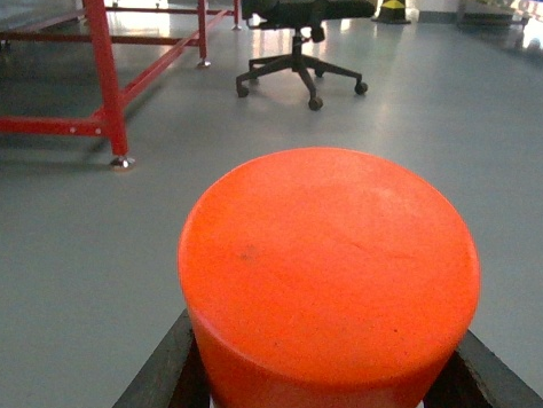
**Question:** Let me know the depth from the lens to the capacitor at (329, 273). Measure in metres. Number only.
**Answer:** 0.067

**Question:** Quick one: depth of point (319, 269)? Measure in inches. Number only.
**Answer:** 2.6

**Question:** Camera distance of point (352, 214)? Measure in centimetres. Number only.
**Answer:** 7.3

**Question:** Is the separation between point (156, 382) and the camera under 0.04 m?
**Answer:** no

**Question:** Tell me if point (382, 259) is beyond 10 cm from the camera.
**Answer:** no

